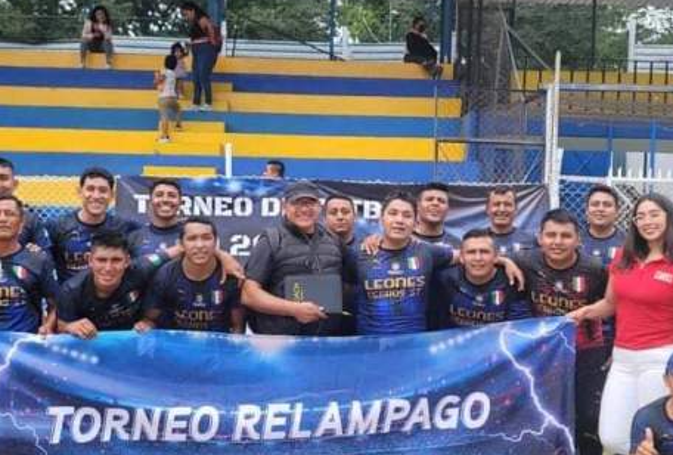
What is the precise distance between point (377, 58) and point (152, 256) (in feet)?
66.8

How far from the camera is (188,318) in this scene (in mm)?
4679

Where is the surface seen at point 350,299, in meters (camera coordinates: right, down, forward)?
(0.08, 0.40, 5.01)

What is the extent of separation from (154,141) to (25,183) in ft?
13.5

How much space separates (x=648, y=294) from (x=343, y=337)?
153cm

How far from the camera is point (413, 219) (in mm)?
4950

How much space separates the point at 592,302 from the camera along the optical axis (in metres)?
4.83

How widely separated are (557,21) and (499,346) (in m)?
37.5

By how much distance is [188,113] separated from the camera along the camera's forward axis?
15.8m

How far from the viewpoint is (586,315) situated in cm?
462

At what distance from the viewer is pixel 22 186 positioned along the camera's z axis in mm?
11490

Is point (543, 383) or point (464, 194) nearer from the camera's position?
point (543, 383)

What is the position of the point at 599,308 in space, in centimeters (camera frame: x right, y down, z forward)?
(136, 42, 458)

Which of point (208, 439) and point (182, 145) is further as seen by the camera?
point (182, 145)

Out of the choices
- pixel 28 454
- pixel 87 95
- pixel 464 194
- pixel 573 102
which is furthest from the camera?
pixel 87 95

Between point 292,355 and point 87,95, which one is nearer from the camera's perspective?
point 292,355

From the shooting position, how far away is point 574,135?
54.4ft

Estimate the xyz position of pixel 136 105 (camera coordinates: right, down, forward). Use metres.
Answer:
(-3.55, -2.15, 16.07)

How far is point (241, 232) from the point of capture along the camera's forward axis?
794 cm

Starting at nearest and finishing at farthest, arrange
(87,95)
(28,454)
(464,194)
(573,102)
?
(28,454) < (464,194) < (573,102) < (87,95)

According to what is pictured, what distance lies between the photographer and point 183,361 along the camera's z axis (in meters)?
4.44

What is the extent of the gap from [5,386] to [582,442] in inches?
121

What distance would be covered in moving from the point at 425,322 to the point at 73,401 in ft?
6.29
